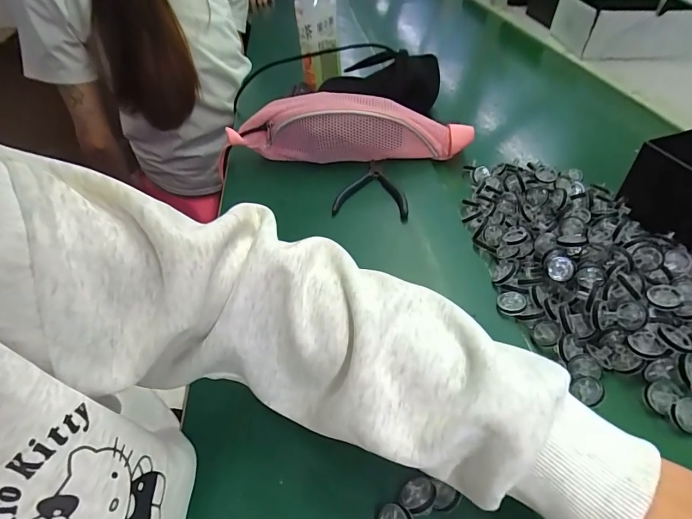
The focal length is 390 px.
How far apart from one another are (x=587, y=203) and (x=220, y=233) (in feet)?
1.321

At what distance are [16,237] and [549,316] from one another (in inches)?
15.17

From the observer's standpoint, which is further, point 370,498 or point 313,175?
point 313,175

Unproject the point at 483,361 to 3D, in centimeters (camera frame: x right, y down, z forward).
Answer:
(7.3, 5.4, 20.8)

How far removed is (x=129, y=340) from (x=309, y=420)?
5.42 inches

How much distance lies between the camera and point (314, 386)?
0.270 metres

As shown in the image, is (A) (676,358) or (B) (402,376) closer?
(B) (402,376)

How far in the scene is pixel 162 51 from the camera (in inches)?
26.71

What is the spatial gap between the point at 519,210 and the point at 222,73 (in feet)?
1.990

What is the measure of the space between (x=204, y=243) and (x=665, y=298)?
1.235 feet

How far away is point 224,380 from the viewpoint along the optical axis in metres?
0.312

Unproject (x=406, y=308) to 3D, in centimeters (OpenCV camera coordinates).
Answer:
(3.7, 3.0, 23.9)

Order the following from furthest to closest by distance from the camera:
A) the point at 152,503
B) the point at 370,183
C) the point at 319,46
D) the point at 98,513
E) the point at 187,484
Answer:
the point at 319,46
the point at 370,183
the point at 187,484
the point at 152,503
the point at 98,513

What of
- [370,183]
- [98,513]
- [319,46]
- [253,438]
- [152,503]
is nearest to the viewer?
[98,513]

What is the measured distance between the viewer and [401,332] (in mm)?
229

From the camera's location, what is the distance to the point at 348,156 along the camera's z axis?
54.9 cm

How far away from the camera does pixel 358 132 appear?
0.534 m

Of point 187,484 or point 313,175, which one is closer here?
point 187,484

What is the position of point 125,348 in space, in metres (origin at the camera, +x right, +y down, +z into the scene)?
(-0.118, 0.048, 0.209)

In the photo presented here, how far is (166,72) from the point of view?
704 mm

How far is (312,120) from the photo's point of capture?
0.528m

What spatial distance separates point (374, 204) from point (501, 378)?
37.2 cm

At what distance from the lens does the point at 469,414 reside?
19.8cm
